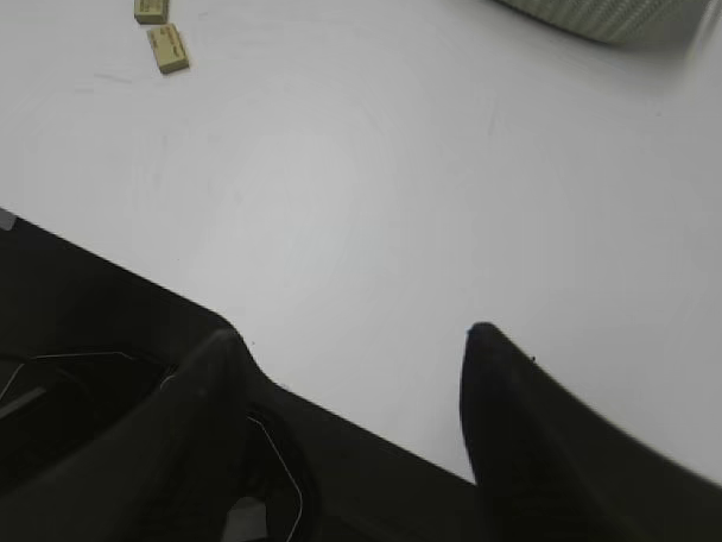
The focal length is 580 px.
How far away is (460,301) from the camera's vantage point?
39.7 centimetres

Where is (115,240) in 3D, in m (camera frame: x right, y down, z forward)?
(-0.169, -0.021, 0.404)

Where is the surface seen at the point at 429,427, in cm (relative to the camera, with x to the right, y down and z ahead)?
(4.4, 10.0, 38.0)

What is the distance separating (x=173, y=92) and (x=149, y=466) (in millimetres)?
402

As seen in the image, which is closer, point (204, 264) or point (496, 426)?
point (496, 426)

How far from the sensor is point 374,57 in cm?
43.5

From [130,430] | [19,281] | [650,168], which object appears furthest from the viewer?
[19,281]

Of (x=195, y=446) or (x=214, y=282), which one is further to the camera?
(x=214, y=282)

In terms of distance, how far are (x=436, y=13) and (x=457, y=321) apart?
237 mm

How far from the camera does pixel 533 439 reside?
83mm

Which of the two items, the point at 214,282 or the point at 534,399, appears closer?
the point at 534,399

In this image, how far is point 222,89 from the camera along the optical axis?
42.7 centimetres

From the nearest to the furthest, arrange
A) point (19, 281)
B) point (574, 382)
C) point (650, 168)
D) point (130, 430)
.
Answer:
point (130, 430) < point (574, 382) < point (650, 168) < point (19, 281)

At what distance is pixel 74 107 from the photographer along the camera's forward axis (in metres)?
0.42

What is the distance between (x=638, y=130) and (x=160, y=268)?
0.35m

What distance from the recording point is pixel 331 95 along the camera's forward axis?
0.43 m

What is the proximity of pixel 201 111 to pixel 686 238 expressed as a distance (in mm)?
357

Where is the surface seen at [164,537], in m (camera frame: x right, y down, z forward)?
(-0.024, 0.033, 0.074)

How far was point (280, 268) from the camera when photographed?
401 mm

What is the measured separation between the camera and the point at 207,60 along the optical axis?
43.2cm

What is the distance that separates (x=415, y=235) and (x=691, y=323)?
0.19 metres

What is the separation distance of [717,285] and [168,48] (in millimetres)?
421

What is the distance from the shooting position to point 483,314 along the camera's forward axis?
1.297 feet
